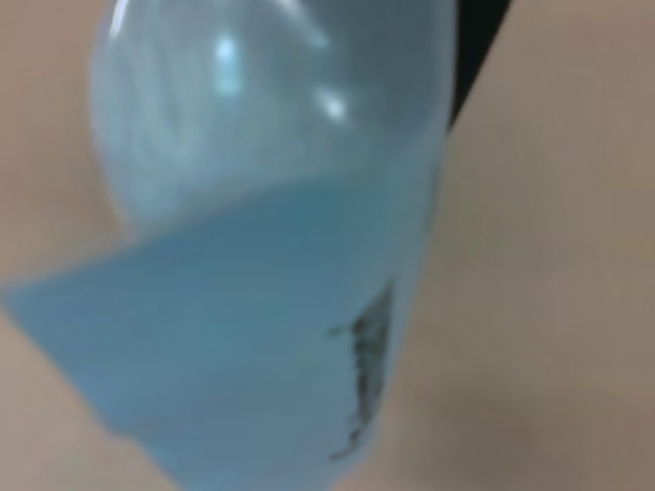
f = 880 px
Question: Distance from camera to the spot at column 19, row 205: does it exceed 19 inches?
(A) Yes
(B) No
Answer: (B)

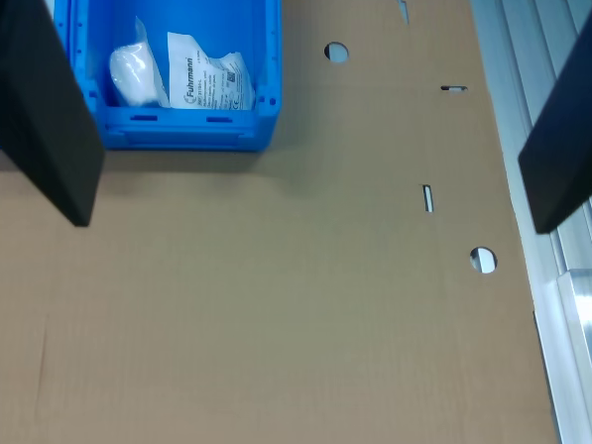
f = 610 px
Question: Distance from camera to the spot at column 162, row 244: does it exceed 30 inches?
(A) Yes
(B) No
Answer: (B)

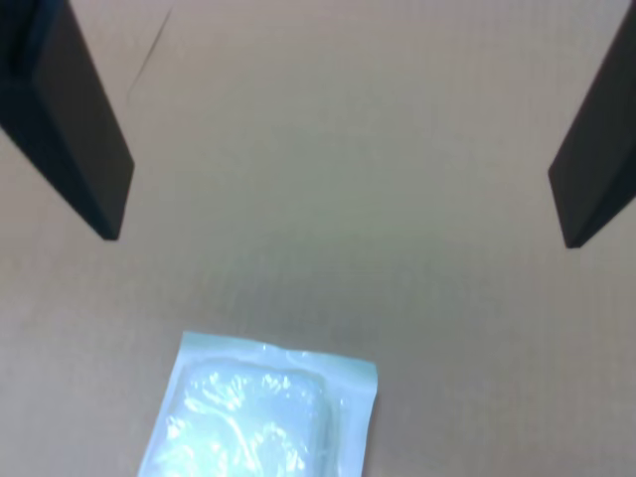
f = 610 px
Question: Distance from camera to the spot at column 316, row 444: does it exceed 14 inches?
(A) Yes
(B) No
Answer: (B)

